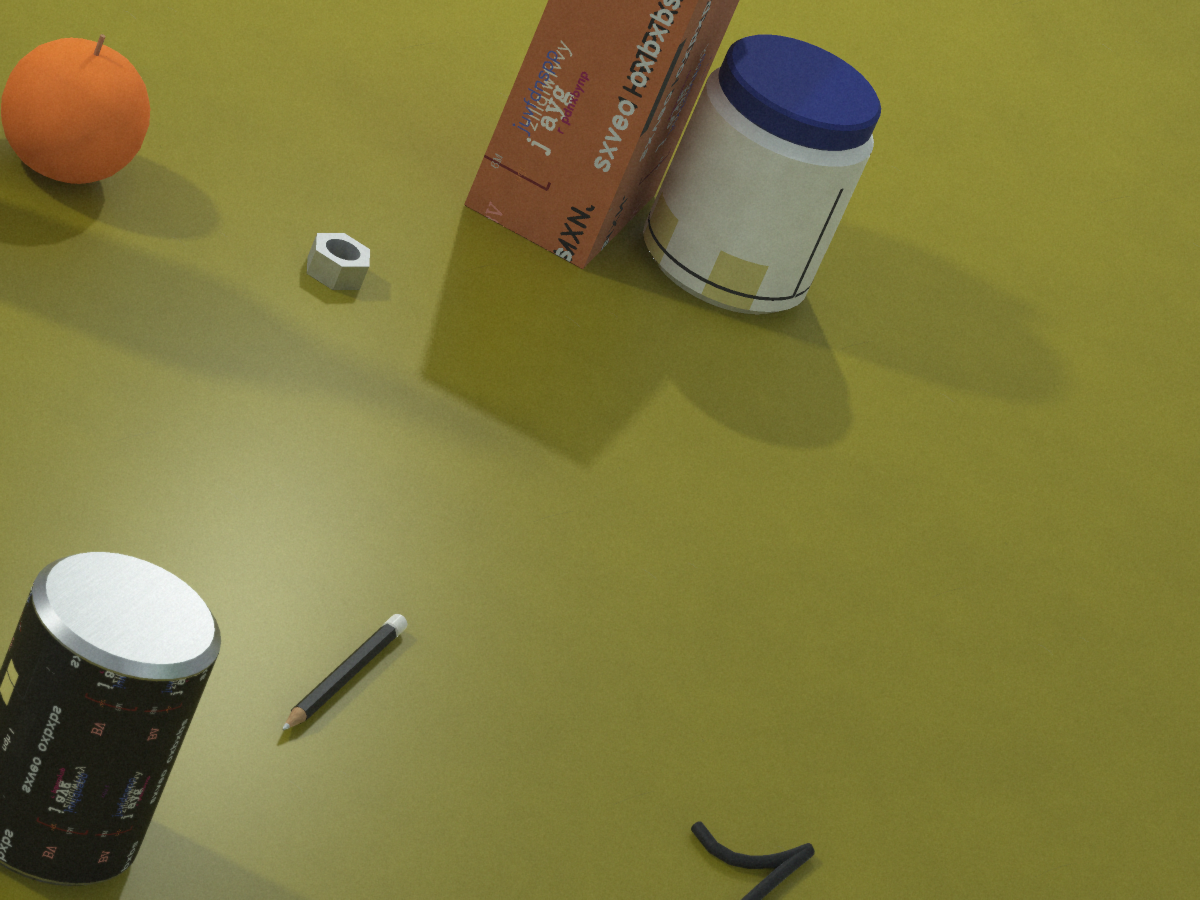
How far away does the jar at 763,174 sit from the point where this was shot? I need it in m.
2.63 m
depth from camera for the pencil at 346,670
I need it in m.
2.31 m
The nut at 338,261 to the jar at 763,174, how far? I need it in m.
0.21 m
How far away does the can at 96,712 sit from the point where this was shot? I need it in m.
2.09 m
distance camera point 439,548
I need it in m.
2.42 m
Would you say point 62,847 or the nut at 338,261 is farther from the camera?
the nut at 338,261
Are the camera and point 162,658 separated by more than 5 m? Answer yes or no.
no
